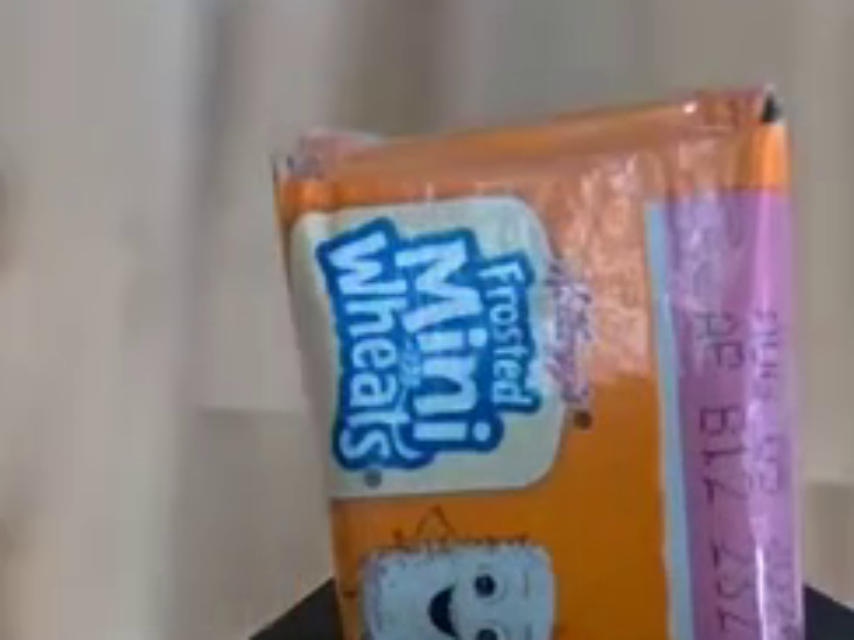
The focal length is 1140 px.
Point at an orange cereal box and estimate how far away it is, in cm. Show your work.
Pixel: (537, 267)
Edge pixels: (336, 572), (797, 535)
Size in pixels = √((797 − 336)² + (572 − 535)²) = 462 px
Actual size ≈ 3.4 cm
Distance from the camera = focal length × actual size / size in pixels = 1140 × 3.4 / 462 = 8.4 cm
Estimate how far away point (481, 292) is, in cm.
8.4
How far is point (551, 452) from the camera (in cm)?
8.3
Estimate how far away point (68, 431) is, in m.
0.369
